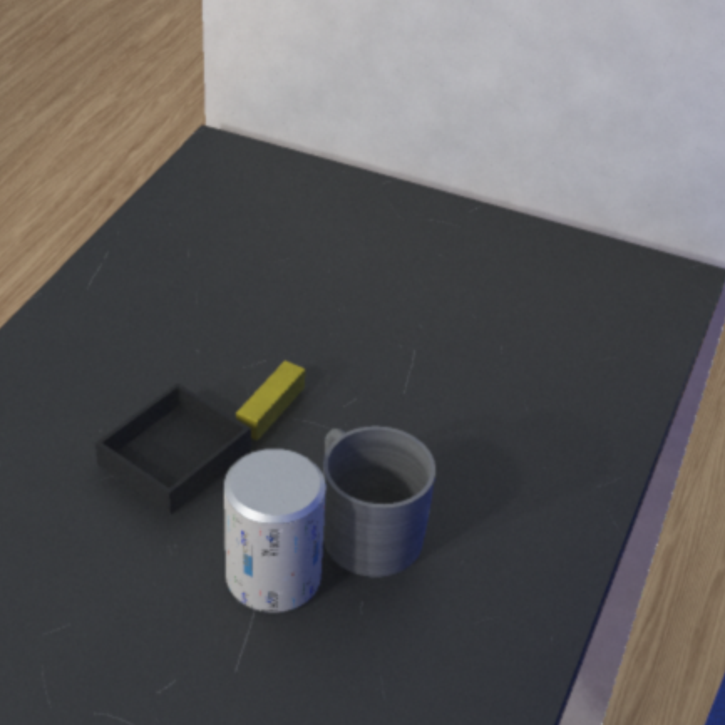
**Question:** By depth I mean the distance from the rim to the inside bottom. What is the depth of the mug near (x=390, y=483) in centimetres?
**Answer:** 8.1

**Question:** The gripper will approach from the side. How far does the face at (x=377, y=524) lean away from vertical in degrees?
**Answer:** 1

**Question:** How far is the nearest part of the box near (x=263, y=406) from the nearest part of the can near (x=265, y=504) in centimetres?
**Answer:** 11.4

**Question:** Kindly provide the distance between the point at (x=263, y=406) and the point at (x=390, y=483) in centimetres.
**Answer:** 14.0

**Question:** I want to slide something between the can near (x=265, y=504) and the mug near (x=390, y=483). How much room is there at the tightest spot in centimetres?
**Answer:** 1.0

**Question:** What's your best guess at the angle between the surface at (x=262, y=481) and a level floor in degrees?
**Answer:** 0

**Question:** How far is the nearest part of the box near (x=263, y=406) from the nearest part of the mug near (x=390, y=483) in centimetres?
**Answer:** 7.7

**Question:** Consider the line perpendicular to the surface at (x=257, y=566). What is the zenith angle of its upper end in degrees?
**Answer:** 90

